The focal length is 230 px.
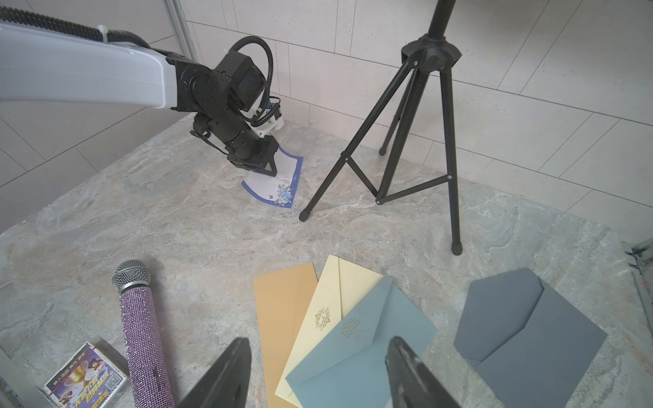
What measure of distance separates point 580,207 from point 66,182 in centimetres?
118.6

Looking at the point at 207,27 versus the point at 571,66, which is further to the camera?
the point at 207,27

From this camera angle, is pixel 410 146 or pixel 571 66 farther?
pixel 410 146

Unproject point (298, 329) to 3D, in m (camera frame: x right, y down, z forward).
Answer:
(-0.027, 0.169, 0.364)

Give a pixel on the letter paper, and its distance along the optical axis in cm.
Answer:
[279,183], 55.4 cm

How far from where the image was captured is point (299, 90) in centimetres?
62.6

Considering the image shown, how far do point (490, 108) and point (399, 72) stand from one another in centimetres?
28.2

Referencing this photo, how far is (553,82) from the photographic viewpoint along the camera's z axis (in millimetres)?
394

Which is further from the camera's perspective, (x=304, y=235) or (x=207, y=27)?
(x=207, y=27)

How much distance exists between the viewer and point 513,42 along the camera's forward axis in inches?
15.08

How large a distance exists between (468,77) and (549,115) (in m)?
0.159

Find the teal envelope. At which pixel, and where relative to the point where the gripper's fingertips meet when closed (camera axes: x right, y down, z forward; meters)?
(364, 339), offset (0.074, 0.126, 0.256)

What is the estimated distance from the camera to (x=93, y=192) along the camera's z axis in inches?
20.79

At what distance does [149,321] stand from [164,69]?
0.324m

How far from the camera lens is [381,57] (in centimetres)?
48.3

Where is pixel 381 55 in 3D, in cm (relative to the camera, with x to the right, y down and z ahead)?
(13.9, -31.6, 48.2)

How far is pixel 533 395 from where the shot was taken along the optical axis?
31.8 centimetres

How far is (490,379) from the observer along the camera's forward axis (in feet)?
1.075

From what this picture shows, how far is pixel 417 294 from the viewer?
400 millimetres
